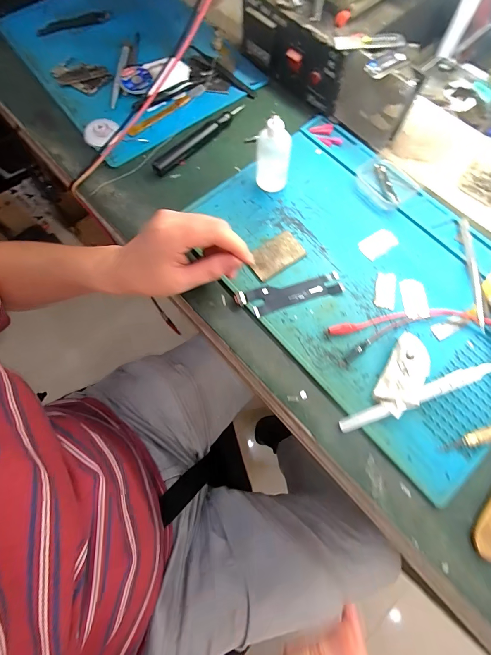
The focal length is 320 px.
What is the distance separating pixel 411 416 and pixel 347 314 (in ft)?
0.359

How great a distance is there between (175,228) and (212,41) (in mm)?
352

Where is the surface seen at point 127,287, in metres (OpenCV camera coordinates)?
(-0.112, -0.039, 0.309)

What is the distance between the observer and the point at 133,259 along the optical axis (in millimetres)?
284

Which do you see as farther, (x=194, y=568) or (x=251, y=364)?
(x=194, y=568)

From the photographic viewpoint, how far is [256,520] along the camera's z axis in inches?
20.08

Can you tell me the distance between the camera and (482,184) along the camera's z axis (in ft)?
1.206

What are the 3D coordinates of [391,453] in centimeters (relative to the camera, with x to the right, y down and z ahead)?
(12.8, 10.9, 28.6)

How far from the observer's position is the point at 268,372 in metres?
0.312

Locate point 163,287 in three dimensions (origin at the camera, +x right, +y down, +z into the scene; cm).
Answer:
(-7.6, -3.8, 30.2)

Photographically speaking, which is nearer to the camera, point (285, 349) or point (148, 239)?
point (148, 239)

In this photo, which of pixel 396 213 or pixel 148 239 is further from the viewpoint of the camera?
pixel 396 213

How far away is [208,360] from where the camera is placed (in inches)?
20.81

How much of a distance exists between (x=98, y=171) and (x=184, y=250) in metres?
0.199

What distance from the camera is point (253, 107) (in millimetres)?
410

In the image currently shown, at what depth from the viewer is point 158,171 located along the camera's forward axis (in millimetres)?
378

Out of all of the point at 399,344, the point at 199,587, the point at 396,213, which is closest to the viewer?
the point at 399,344

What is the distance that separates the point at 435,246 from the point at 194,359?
1.233 feet

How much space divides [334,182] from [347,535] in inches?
19.29

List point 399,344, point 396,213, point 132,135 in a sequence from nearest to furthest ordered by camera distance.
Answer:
point 399,344, point 396,213, point 132,135

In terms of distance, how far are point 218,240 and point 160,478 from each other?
0.352 metres

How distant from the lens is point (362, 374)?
30.7cm

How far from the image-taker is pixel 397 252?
34.1cm
